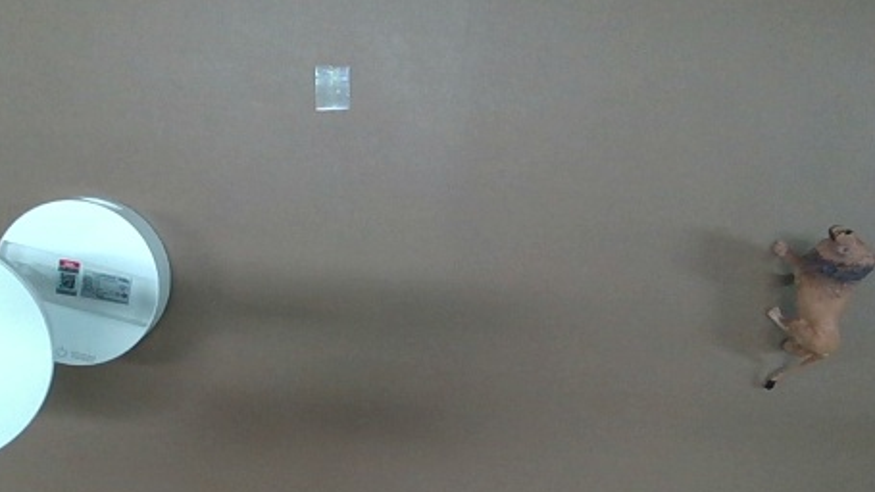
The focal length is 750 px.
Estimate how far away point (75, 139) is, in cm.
52.9
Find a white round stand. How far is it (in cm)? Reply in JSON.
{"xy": [95, 260], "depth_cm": 52.0}
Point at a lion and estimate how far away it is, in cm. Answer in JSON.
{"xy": [843, 260], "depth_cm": 48.1}
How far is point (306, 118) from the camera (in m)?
0.525
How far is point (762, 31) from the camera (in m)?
0.510
